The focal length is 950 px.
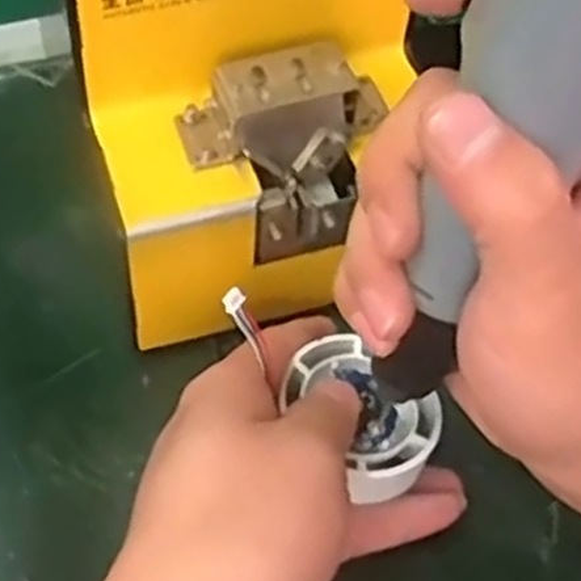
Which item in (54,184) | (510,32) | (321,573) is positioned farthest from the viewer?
(54,184)

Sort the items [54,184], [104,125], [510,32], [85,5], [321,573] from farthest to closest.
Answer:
1. [54,184]
2. [104,125]
3. [85,5]
4. [321,573]
5. [510,32]

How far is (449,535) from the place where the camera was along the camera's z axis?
0.333 m

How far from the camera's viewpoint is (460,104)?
0.661 ft

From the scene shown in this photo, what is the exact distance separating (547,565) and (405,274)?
139mm

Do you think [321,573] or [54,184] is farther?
[54,184]

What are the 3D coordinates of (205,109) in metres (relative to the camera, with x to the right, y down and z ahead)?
(-0.030, -0.064, 0.331)

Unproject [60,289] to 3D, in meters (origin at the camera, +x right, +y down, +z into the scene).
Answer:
(-0.095, -0.001, 0.384)

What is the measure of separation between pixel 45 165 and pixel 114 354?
10.0 cm

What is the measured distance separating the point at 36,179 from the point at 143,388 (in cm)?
11.3

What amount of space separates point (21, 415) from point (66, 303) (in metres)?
0.052

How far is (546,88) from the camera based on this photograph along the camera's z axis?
196 mm

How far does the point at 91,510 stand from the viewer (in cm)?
33.0

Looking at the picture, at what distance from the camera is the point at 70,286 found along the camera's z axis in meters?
0.386

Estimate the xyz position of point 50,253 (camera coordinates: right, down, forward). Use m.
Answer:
(-0.101, -0.015, 0.391)

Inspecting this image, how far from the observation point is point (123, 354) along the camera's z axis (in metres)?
0.371

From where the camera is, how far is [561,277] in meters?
0.205

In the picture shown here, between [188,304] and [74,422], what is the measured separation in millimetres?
61

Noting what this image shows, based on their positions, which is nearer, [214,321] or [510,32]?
[510,32]

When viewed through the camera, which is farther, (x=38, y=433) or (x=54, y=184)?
(x=54, y=184)

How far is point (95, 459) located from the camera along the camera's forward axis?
1.127ft

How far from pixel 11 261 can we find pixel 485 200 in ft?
0.803

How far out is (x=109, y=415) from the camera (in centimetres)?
35.6
